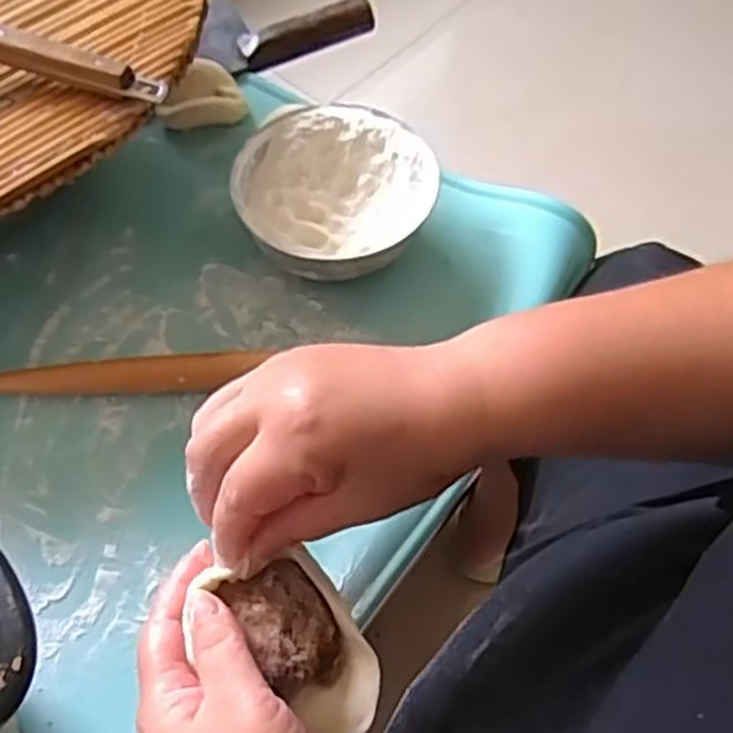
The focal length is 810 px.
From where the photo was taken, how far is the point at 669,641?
0.24m

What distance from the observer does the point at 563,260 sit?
24.92 inches

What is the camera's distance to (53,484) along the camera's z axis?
1.721ft

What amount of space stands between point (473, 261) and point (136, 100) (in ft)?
0.89

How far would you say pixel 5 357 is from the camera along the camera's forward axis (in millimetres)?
580

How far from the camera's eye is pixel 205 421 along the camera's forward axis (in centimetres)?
30.1

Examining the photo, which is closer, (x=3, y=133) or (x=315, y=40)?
(x=3, y=133)

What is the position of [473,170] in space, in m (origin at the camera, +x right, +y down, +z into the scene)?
(0.167, -0.314, 1.441)

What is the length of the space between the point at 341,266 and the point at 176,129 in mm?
231

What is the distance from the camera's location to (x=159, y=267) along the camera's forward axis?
62.9 centimetres

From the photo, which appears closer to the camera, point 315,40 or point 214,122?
point 214,122

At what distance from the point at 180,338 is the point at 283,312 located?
0.08m

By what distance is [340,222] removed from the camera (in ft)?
2.08

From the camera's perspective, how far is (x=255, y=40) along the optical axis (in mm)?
746

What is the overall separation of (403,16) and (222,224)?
1.52m

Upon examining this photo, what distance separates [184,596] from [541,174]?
1.25 metres

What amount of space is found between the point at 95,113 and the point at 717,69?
122.7 cm

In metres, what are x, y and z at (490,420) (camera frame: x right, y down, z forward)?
(0.043, 0.021, 0.295)

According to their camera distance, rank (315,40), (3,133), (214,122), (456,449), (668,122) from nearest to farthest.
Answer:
1. (456,449)
2. (3,133)
3. (214,122)
4. (315,40)
5. (668,122)

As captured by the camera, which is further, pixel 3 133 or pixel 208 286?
pixel 208 286

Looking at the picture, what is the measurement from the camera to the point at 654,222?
1.45 meters

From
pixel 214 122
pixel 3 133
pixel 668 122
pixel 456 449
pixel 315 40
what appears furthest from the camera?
pixel 668 122

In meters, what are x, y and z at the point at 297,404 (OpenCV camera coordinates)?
(-0.025, 0.014, 0.277)
